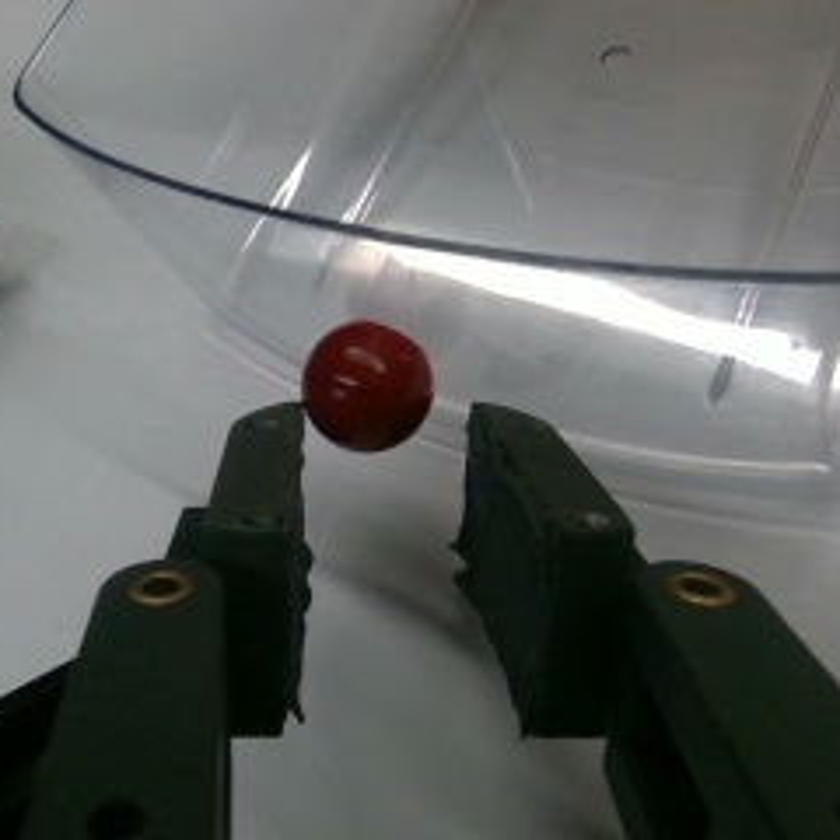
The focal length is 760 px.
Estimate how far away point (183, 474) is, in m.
0.142
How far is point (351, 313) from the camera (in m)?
0.151
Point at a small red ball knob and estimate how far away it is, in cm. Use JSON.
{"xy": [365, 383], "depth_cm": 8.8}
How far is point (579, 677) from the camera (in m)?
0.072
